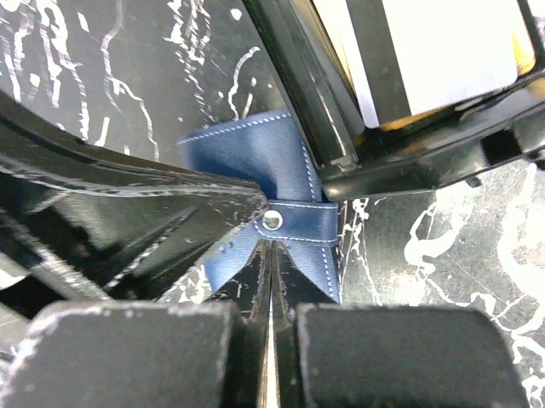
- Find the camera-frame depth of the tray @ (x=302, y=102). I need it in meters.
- 0.131 meters from the camera.
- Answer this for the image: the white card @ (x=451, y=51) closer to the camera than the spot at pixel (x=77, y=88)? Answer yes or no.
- Yes
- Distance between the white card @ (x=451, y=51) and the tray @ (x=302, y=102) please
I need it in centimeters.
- That's roughly 5.6 centimeters.
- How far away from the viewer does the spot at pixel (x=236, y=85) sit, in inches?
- 6.9 inches from the camera.
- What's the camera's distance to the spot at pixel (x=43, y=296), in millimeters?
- It's 115 millimeters away.
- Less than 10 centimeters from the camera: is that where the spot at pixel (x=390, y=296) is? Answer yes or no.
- No
